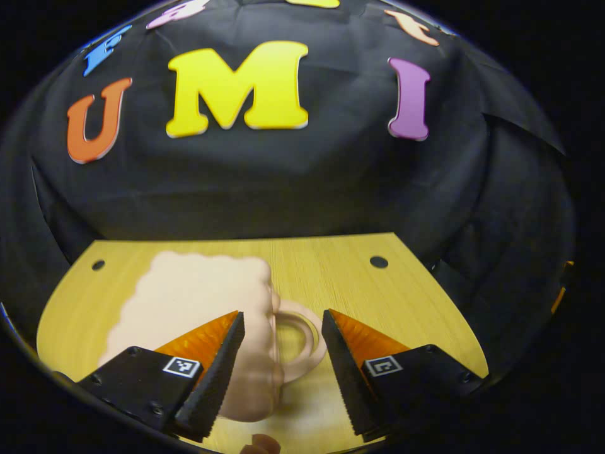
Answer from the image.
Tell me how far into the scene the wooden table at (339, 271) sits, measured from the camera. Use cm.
It's roughly 44.6 centimeters from the lens.

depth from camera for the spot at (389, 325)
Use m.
0.315 meters from the camera.

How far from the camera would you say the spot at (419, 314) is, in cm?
33.2 centimeters.

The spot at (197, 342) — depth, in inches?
Around 3.3 inches.

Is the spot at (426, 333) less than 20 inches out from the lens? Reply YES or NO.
YES.

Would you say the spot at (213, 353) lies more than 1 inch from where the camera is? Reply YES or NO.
YES.

